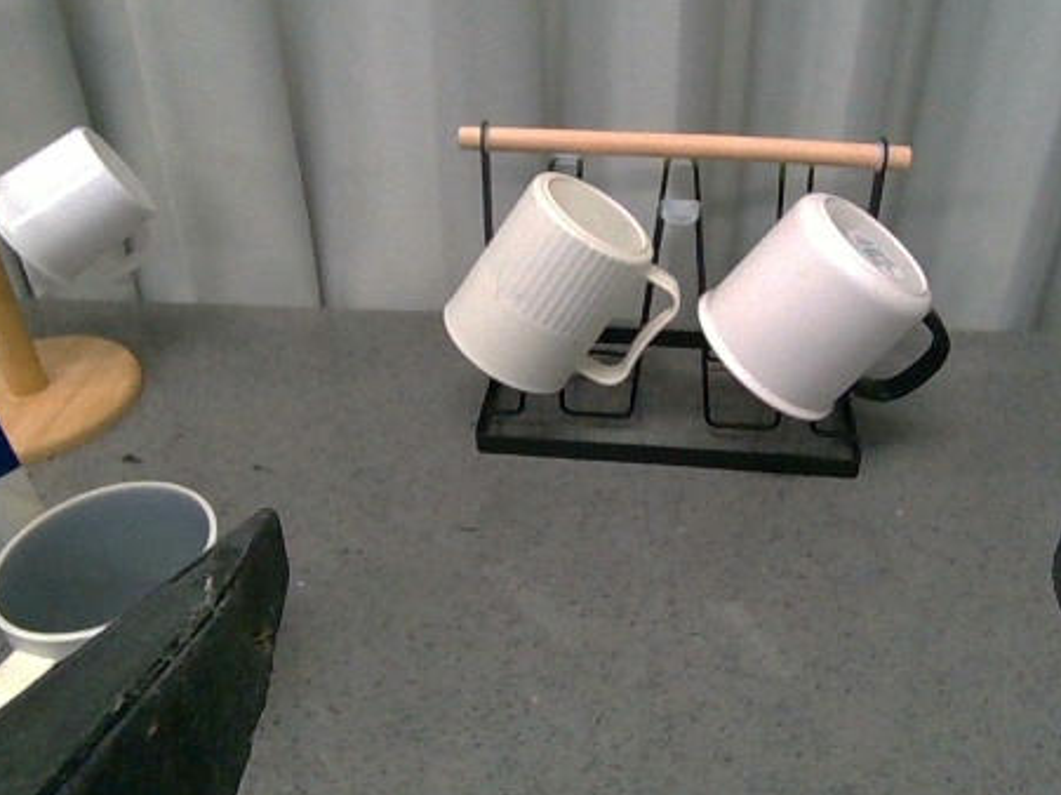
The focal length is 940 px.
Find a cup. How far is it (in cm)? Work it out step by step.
Pixel: (565, 264)
Edge pixels: (506, 385), (627, 214)
Size in the image = √((627 − 506)² + (385 − 214)²) = 209 px
True size ≈ 11.4 cm
Distance = focal length × true size ÷ size in the image = 940 × 11.4 ÷ 209 = 51.3 cm
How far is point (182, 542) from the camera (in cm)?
38.9
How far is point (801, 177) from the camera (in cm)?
55.9
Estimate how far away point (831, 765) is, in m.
0.38
